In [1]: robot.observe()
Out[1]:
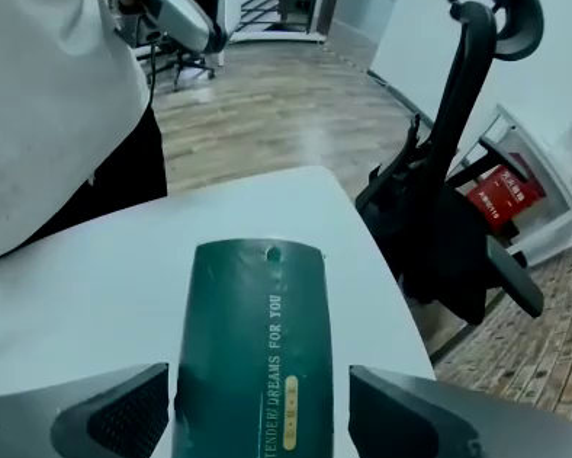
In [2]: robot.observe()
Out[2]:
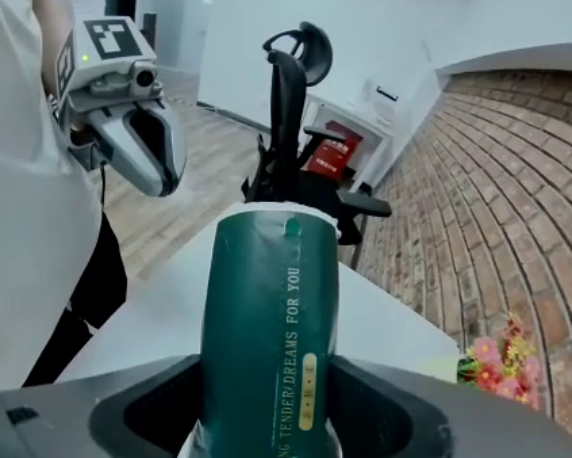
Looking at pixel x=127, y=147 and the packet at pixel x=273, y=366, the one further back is pixel x=127, y=147.
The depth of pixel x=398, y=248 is 37.4 inches.
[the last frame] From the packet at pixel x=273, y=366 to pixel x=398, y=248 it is 40.5 inches.
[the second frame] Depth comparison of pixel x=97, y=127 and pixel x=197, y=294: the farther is pixel x=197, y=294.
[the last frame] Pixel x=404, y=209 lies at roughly 44.4 inches from the camera.
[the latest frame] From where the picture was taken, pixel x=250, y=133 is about 91.8 inches away.
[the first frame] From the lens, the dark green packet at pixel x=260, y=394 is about 2.3 inches away.
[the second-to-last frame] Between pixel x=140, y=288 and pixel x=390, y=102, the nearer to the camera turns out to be pixel x=140, y=288.
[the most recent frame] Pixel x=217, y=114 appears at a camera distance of 96.8 inches.
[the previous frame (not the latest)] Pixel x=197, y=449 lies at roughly 1.9 inches from the camera.
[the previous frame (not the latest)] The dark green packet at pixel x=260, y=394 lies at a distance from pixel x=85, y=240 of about 9.6 inches.
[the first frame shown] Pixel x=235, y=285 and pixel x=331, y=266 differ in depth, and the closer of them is pixel x=235, y=285.
